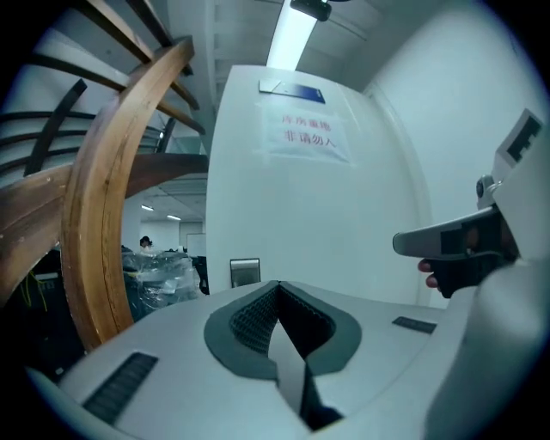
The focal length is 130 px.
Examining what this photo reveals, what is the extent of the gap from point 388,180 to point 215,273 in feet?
2.26

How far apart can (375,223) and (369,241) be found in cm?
7.2

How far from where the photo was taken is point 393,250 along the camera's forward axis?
0.38m

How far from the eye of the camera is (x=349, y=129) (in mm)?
422

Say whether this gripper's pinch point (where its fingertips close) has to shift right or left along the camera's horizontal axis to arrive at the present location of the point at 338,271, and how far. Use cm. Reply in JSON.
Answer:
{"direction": "right", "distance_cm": 16.5}

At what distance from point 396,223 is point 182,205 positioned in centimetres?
459.7

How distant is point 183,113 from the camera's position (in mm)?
610

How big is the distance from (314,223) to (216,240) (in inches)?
9.79

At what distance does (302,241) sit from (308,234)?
26 mm

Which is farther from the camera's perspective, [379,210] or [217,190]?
[379,210]

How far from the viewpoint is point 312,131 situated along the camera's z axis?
37.8 cm

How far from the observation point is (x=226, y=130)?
0.32m

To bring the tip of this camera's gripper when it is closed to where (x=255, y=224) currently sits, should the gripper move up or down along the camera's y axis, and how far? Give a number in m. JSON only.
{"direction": "up", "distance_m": 0.039}

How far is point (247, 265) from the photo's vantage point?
0.934 feet

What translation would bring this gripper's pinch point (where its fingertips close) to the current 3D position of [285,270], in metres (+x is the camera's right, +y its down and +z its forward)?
(0.014, 0.073, 0.195)

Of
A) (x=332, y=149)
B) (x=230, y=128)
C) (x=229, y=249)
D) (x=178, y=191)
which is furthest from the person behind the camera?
(x=178, y=191)

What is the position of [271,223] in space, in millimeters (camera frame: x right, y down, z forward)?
(-11, 10, 314)

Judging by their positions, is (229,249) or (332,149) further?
(332,149)

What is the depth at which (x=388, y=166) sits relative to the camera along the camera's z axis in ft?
1.44

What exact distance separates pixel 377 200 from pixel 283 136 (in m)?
0.39

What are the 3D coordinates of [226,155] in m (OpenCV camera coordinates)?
(-0.134, -0.168, 0.314)

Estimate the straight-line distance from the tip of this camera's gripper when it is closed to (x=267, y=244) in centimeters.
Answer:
19.7

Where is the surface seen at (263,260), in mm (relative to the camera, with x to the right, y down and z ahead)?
(-31, 100, 298)

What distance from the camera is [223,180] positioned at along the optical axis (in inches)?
12.01

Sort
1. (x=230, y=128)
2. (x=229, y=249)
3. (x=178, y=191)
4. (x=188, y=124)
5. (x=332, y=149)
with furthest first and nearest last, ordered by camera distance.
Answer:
(x=178, y=191) → (x=188, y=124) → (x=332, y=149) → (x=230, y=128) → (x=229, y=249)

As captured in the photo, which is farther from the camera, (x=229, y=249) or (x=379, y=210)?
(x=379, y=210)

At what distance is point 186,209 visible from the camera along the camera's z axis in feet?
12.29
